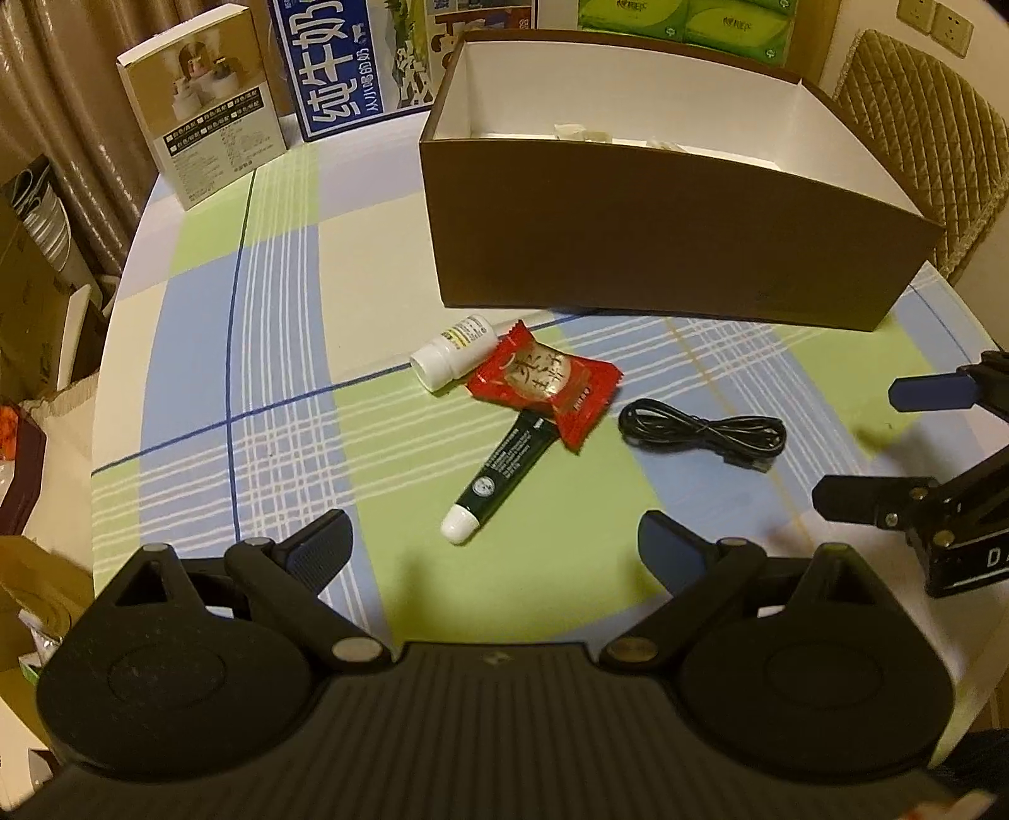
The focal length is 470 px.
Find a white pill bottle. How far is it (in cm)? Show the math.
Position in the image: (460, 348)
Edges: (418, 377), (492, 327)
Apparent size = sqrt((492 - 418)**2 + (377 - 327)**2) = 89 px
Actual size ~ 4.9 cm
Depth = focal length * actual size / apparent size = 470 * 4.9 / 89 = 25.9 cm
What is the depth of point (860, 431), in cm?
24.4
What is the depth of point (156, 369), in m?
0.277
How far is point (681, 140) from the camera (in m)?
0.403
